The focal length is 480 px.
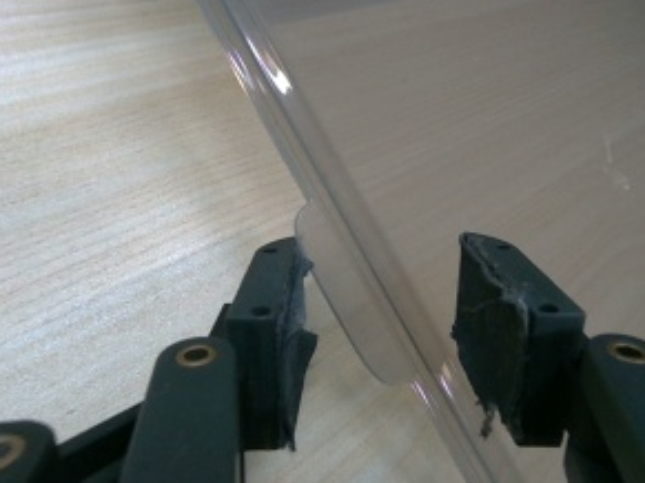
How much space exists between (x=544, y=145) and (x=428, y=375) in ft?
0.420

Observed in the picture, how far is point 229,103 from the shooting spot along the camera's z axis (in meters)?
0.144

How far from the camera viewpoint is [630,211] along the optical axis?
0.193 m

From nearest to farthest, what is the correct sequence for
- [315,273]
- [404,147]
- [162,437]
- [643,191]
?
[162,437], [315,273], [404,147], [643,191]

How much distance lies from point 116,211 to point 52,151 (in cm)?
2.2

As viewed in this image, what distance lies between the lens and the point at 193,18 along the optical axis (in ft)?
0.500

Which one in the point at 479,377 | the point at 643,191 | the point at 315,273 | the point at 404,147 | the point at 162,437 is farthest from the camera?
the point at 643,191

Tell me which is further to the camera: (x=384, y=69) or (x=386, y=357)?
(x=384, y=69)

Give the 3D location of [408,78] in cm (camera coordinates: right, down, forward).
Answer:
(3.2, -6.0, 17.7)

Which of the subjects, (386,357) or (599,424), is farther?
(386,357)

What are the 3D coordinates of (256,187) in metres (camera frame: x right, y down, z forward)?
(-0.018, -0.015, 0.135)

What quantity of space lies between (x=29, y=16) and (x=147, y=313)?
0.090m

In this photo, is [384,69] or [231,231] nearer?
[231,231]

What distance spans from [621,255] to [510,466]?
0.380 feet

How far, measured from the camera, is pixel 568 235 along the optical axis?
0.173 m

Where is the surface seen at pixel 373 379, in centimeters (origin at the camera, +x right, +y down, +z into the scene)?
(1.2, 3.3, 11.4)

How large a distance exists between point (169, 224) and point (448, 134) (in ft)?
0.339

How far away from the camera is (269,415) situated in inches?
2.92

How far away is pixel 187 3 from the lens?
15.4 cm

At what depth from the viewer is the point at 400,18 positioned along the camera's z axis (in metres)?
0.191

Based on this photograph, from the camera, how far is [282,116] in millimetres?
141

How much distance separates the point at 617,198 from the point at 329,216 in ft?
0.457

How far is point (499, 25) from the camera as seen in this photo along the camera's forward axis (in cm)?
21.8
